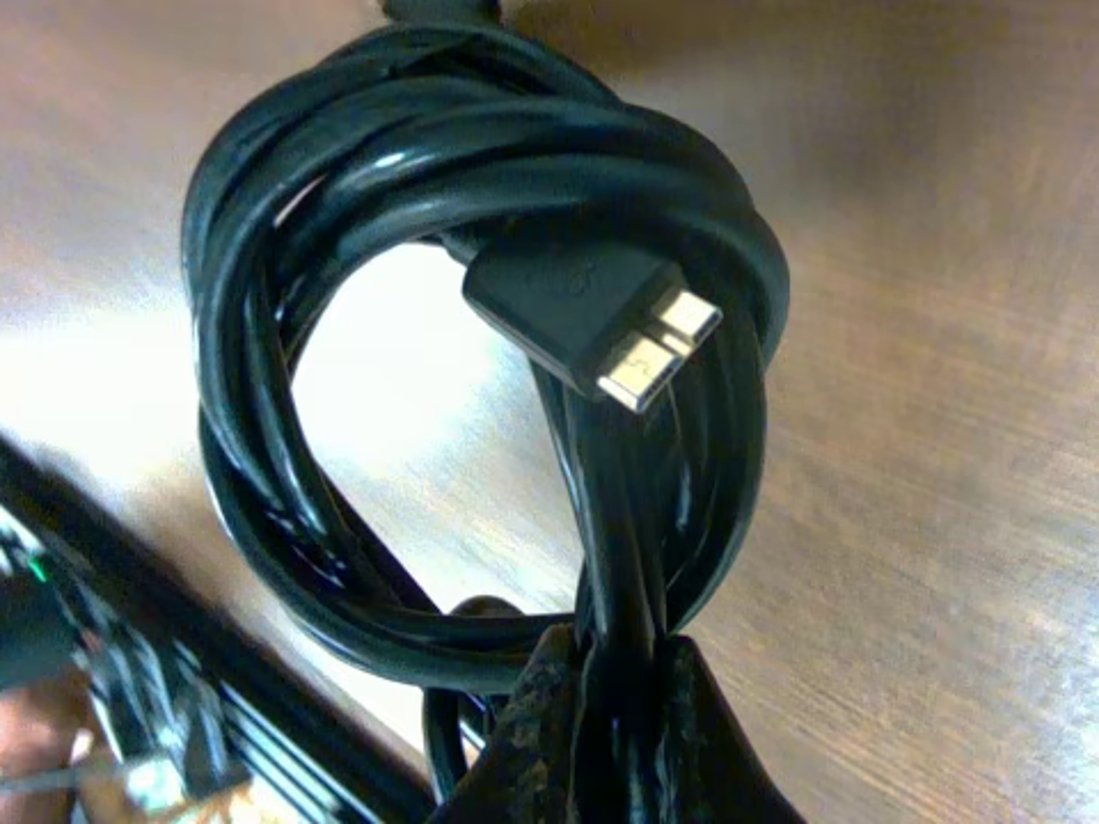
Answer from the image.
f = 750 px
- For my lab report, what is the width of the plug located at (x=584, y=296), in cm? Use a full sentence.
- The physical width of the plug located at (x=584, y=296) comes out to 1.6 centimetres.
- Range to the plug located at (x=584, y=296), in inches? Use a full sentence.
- In this image, the depth of the plug located at (x=584, y=296) is roughly 3.1 inches.
